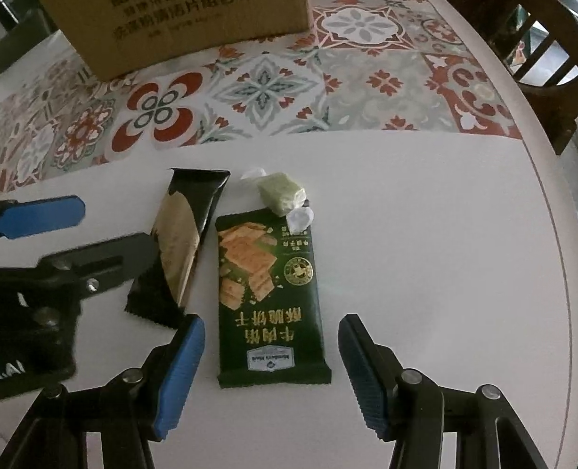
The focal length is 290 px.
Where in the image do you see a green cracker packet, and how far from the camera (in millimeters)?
(267,294), 130 millimeters

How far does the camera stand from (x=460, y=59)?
193 mm

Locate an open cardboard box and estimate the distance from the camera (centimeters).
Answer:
[182,2], 17.2 centimeters

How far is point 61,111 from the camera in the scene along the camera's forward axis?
9.50 inches

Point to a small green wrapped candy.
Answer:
(281,194)

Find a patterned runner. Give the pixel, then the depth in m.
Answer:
[362, 82], 0.188 m

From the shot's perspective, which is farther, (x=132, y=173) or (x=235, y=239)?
(x=132, y=173)

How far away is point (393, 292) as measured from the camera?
0.443ft

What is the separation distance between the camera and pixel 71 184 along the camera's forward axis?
0.627 feet

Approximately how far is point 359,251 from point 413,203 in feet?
0.140

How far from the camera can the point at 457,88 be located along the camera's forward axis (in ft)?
0.589

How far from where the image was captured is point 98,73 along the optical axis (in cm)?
22.3

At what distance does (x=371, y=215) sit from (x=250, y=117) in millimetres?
104

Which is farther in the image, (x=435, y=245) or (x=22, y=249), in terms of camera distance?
(x=22, y=249)

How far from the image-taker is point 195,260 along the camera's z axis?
0.484 feet

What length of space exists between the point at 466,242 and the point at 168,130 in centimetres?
21.1

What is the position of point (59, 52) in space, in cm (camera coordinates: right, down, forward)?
(-43.4, -36.0, 34.3)

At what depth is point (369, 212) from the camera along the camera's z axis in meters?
0.152

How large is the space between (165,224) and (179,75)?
0.512 ft

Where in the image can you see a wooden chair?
(549,26)

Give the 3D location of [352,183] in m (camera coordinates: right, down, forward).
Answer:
(0.036, -0.029, 0.159)
